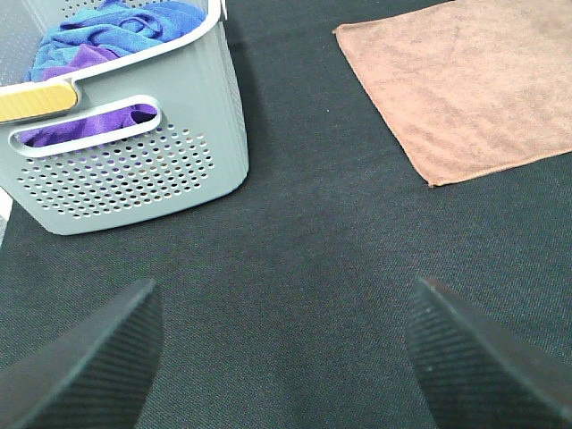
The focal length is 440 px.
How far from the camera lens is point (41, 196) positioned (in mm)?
413

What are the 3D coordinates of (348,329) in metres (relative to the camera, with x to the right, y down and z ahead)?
(0.053, 0.112, 0.369)

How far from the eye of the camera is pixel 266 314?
386mm

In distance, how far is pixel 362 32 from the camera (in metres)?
0.66

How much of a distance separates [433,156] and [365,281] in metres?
0.17

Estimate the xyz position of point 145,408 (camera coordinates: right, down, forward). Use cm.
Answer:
(-10.9, 16.8, 34.9)

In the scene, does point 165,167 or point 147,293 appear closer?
point 147,293

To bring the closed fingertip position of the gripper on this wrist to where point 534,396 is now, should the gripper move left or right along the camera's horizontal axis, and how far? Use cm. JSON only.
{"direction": "right", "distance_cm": 3.8}

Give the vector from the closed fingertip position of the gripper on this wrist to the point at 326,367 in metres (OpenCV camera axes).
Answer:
(0.033, 0.105, 0.230)

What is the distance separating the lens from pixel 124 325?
93 mm

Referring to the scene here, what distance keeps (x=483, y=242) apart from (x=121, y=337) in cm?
37.9

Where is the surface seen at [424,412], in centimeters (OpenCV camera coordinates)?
(10.1, 15.7, 32.1)

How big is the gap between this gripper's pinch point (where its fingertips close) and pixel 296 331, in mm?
266

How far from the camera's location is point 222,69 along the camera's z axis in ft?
1.24

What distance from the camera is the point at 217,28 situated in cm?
35.7

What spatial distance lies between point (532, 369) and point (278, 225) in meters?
0.37

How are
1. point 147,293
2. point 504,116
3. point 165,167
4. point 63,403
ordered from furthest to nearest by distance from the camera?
point 504,116, point 165,167, point 147,293, point 63,403

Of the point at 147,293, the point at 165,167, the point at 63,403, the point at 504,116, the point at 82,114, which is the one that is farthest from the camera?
the point at 504,116

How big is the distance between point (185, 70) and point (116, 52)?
0.819 ft

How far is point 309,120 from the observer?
545 mm

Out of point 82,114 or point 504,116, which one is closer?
point 82,114

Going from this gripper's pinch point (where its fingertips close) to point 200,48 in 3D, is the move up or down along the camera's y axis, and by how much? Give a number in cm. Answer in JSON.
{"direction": "up", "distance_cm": 14.4}

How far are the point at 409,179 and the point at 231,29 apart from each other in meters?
0.41

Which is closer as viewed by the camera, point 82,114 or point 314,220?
point 82,114

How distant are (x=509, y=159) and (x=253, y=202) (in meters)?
0.27

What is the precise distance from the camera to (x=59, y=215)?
43.7cm

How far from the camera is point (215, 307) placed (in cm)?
39.7
